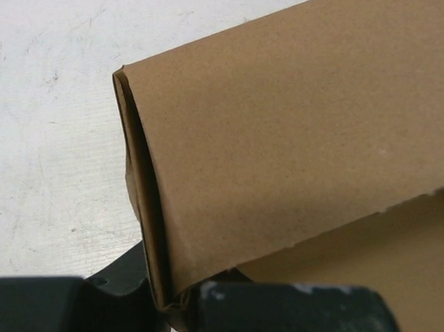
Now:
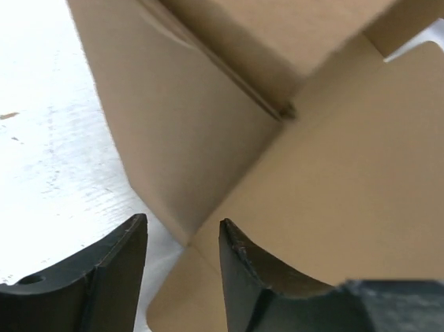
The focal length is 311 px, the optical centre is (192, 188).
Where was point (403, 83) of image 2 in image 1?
out of view
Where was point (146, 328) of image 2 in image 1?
hidden
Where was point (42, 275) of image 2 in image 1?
on the gripper
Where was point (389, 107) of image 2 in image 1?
out of view
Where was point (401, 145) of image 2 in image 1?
out of view
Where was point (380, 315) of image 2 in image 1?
on the gripper
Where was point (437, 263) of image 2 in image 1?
out of view
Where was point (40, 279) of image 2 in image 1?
on the gripper
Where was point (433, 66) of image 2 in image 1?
out of view
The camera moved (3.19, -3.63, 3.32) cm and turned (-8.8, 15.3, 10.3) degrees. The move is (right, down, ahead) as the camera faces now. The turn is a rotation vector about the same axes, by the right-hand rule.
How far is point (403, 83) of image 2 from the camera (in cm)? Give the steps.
Match in image 1: out of view, so can't triangulate
Depth ≈ 28.8 cm
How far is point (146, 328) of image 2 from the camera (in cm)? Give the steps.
Match in image 1: hidden, so can't triangulate
Depth ≈ 20.7 cm
